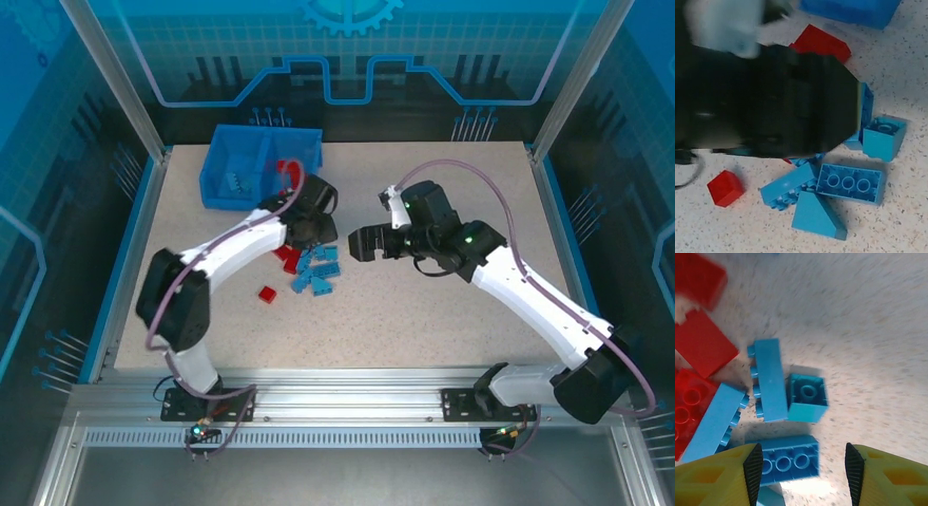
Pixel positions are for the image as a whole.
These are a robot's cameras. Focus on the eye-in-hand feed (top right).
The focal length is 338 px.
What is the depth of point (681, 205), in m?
0.450
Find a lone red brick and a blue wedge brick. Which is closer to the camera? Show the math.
Lone red brick: pixel (725, 188), depth: about 39.5 cm
Blue wedge brick: pixel (818, 215), depth: about 32.6 cm
Depths: 32.6 < 39.5
Answer: blue wedge brick
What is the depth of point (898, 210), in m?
0.326
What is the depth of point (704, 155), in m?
0.457
